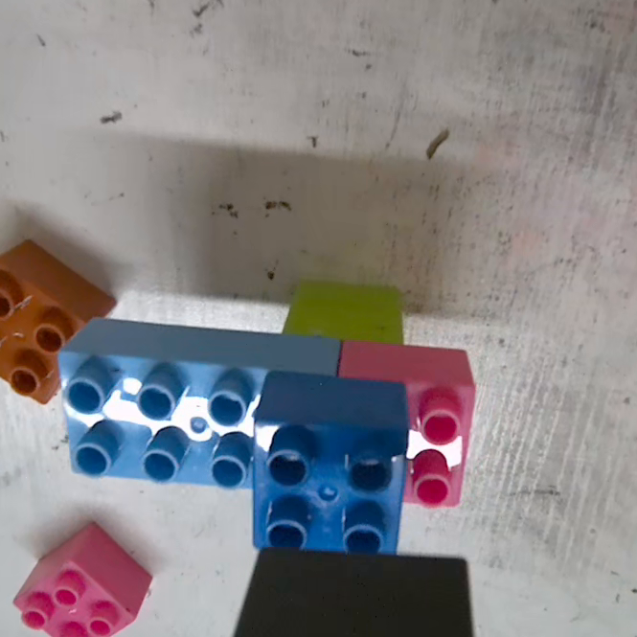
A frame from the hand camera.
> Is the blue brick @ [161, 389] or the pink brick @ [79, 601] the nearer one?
The blue brick.
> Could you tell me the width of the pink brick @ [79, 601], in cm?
About 3.6cm.
